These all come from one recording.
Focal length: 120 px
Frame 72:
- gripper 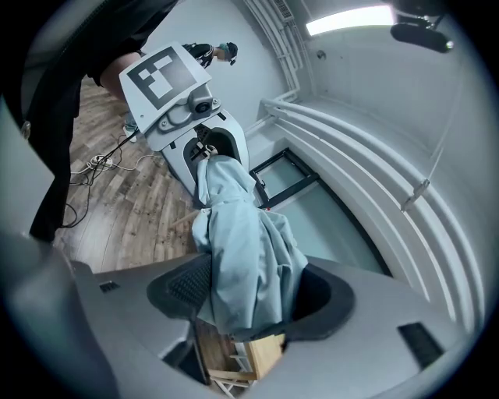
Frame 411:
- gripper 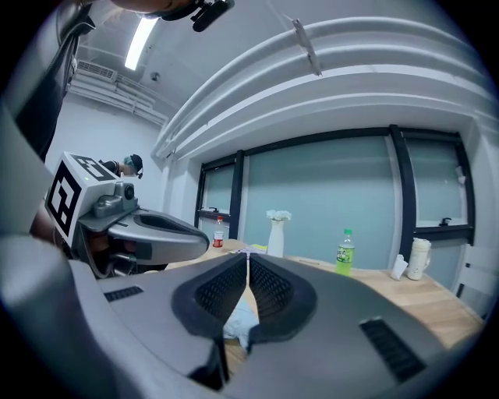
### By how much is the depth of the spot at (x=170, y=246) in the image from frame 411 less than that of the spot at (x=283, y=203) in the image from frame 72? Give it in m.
1.614 meters

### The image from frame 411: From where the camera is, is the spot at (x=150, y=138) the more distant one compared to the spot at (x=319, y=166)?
Yes

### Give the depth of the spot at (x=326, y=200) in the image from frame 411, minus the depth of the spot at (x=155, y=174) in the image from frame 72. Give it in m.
-0.288 meters

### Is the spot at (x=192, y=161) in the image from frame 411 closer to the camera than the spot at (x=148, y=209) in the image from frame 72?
No

